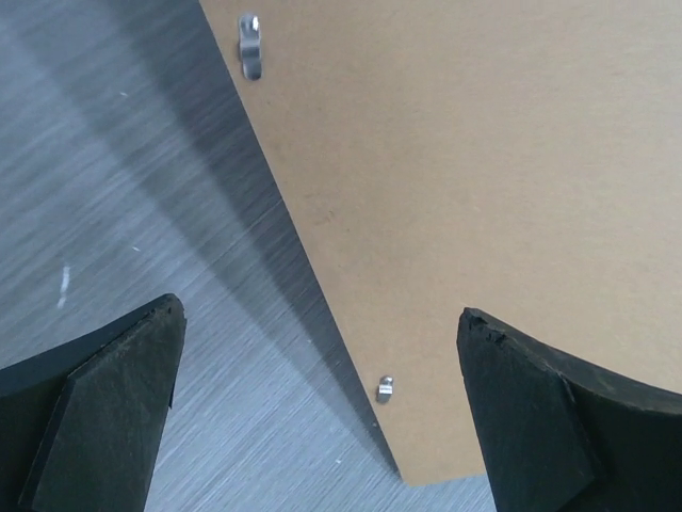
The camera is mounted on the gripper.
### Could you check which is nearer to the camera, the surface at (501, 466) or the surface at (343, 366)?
The surface at (501, 466).

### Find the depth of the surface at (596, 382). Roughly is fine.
9 centimeters.

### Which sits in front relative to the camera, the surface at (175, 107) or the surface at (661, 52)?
The surface at (661, 52).

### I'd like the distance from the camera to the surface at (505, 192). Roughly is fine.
19 centimeters.

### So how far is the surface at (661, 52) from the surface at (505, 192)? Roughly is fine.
7 centimeters.

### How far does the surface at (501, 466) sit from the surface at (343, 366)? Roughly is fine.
20 centimeters.

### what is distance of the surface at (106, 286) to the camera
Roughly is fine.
26 centimeters.

